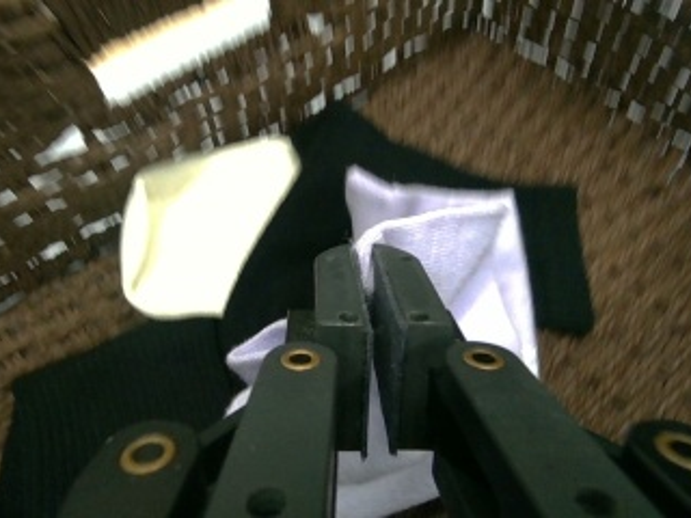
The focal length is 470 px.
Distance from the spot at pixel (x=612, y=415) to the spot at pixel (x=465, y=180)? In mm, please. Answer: approx. 113 mm
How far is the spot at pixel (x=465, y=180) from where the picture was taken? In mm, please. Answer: approx. 220 mm
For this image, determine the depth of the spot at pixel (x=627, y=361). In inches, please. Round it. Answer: approx. 8 in
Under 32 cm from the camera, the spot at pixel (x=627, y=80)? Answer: yes
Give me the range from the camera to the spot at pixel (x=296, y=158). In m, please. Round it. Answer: approx. 0.21 m
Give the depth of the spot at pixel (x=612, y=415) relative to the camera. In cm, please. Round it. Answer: approx. 19 cm
